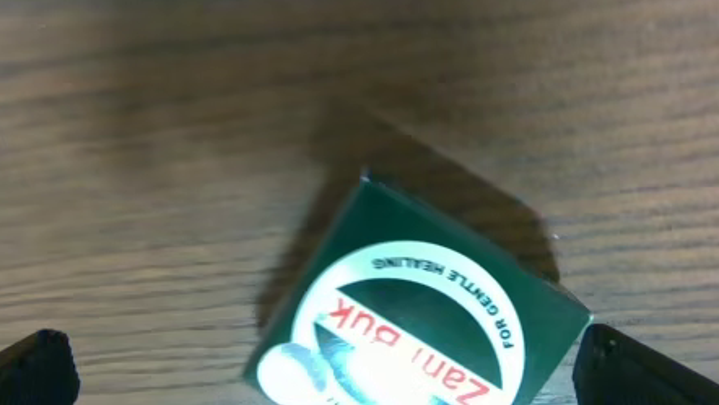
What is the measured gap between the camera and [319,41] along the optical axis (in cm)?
14.8

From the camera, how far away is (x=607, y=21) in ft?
0.48

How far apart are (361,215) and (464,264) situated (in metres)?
0.03

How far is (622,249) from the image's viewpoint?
155mm

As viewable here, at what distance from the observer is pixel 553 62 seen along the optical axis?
0.15m

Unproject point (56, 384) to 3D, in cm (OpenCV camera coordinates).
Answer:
(-5.2, 3.1, 8.8)

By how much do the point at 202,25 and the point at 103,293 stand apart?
8.9 cm

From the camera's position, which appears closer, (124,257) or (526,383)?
(526,383)

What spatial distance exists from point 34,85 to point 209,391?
110mm

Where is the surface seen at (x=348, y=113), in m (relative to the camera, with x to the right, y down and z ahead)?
(-0.003, -0.026, 0.151)

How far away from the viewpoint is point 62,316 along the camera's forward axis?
0.16 m

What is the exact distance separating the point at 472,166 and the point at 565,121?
0.03 meters

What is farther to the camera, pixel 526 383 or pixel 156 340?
pixel 156 340

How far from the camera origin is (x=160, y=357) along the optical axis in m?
0.17

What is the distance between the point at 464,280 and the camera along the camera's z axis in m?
0.13

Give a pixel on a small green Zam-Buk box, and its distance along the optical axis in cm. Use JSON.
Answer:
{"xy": [420, 330], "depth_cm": 13.4}

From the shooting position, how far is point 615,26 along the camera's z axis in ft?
0.48
